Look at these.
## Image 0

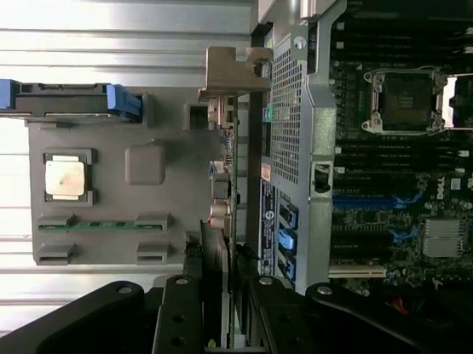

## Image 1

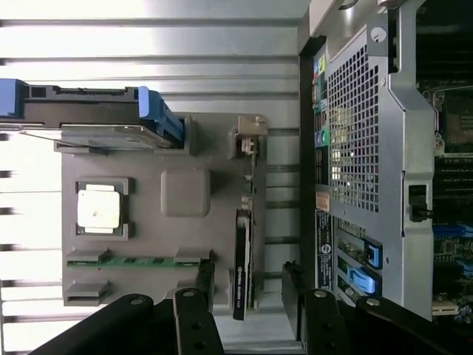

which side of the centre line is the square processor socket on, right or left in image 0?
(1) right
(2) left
1
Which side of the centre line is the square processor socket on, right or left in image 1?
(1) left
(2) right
1
